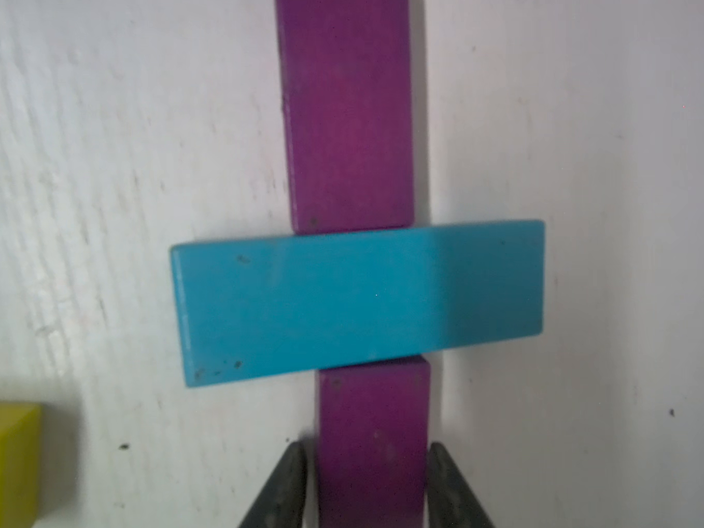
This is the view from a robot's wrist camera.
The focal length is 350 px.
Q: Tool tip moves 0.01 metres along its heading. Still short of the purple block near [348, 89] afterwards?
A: Yes.
